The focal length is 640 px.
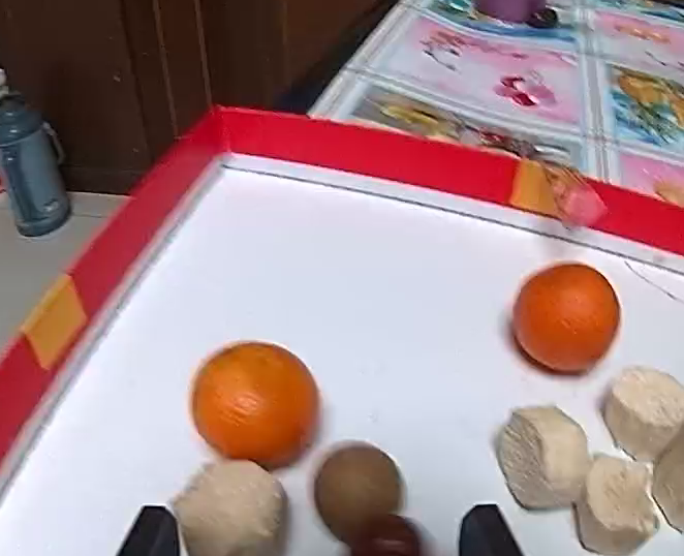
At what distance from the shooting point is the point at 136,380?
0.175m

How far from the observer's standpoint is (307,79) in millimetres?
356

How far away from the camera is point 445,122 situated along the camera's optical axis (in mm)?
323

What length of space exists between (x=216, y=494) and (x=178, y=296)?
88 millimetres

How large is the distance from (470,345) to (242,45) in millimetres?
1365

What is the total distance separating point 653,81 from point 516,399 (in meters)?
0.338

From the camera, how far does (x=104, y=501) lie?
145mm

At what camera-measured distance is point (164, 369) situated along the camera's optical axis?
18.0cm

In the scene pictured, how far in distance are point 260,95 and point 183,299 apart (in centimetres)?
137.2

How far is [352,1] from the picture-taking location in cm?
126.8

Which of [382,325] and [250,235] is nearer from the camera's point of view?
[382,325]

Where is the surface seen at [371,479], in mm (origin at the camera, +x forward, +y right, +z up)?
(134, 7, -44)

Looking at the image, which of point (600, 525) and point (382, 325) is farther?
point (382, 325)

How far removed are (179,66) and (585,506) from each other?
56.65 inches

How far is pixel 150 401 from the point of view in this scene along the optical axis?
0.170 m

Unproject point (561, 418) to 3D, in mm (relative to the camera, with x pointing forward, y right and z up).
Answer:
(144, 53, -32)

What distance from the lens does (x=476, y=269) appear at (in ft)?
0.728

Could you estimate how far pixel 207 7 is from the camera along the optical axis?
133.4 centimetres

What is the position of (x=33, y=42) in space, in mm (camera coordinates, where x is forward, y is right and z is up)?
(1327, -724, 587)

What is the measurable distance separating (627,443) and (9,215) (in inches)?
66.90

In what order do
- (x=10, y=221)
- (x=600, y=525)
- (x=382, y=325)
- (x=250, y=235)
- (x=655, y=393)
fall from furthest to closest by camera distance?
(x=10, y=221)
(x=250, y=235)
(x=382, y=325)
(x=655, y=393)
(x=600, y=525)

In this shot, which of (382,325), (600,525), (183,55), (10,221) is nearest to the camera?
(600,525)

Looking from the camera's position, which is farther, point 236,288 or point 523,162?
point 523,162
